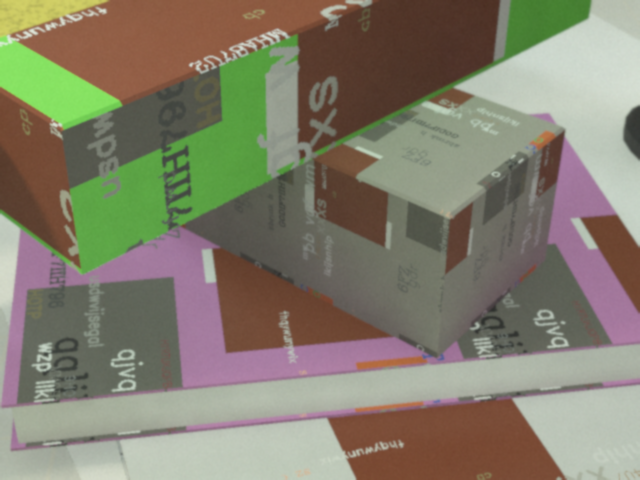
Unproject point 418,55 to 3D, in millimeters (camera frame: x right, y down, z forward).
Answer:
(26, -49, 290)

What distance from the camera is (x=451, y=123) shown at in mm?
293

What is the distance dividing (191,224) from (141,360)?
0.057m

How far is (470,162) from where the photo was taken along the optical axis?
0.910ft

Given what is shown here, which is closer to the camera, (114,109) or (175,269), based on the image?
(114,109)

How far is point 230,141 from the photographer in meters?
0.252

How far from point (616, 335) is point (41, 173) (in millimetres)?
156

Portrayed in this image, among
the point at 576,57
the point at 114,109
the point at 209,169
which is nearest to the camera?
the point at 114,109

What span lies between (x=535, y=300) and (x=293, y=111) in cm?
9.1

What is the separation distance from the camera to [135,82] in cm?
23.1

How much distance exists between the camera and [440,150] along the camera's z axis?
0.925 feet

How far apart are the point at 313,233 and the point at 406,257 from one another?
0.100 feet

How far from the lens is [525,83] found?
468mm

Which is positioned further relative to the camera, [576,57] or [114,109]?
[576,57]

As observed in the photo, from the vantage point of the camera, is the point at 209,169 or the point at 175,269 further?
the point at 175,269

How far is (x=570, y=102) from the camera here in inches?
17.90

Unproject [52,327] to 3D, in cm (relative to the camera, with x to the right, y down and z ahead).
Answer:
(-7.1, 2.3, 29.3)

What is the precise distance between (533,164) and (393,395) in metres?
0.071

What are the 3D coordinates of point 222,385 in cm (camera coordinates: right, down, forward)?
(-2.5, 3.7, 27.7)

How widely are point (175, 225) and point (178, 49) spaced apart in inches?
1.56

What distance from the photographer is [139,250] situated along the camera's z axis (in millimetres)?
322

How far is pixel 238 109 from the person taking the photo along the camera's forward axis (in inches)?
9.82

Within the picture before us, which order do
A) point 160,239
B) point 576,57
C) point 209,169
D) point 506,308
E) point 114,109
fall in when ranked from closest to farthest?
point 114,109 < point 209,169 < point 506,308 < point 160,239 < point 576,57
